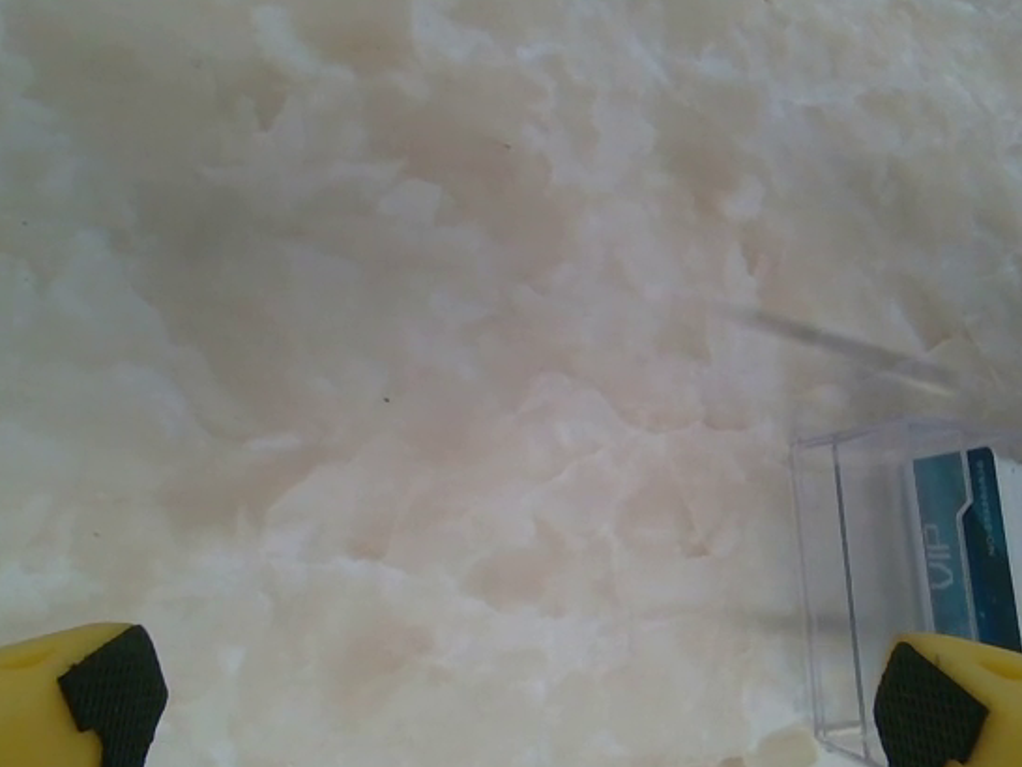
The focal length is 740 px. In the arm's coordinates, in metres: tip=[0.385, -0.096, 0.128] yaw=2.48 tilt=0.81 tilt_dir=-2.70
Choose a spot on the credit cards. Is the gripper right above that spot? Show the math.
Credit cards: at (991, 549)
Where the gripper would land: (329, 621)
Offset right in the picture: about 0.169 m
Offset up in the picture: about 0.020 m
Picture right, in the arm's axes = (cos(yaw), sin(yaw)) = (cos(2.48), sin(2.48)) = (-0.789, 0.614)
Picture up, in the arm's axes = (-sin(yaw), cos(yaw)) = (-0.614, -0.789)
Move = offset right * picture right + offset up * picture up = 0.169 * (-0.789, 0.614) + 0.020 * (-0.614, -0.789) = (-0.146, 0.088) m
Target = tip + move = (0.385, -0.096) + (-0.146, 0.088) = (0.239, -0.008) m
Distance to move = sqrt((-0.146)^2 + 0.088^2) = 0.170 m
Lined up (within 0.02 m)? 0.170 >= 0.02, so no
